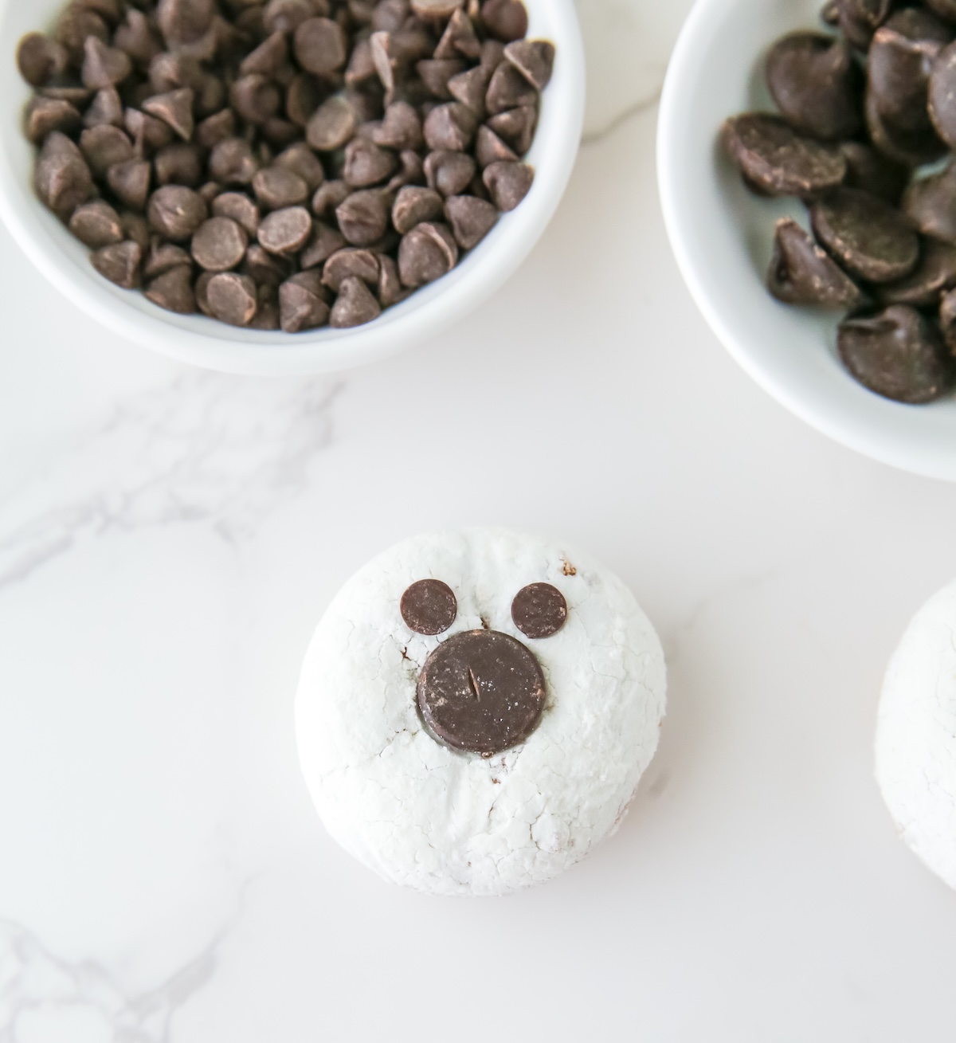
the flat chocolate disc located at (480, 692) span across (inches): 0.6
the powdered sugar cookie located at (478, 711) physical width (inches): 1.9
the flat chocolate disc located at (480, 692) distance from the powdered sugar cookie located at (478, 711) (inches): 0.1
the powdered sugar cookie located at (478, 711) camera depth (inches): 7.5
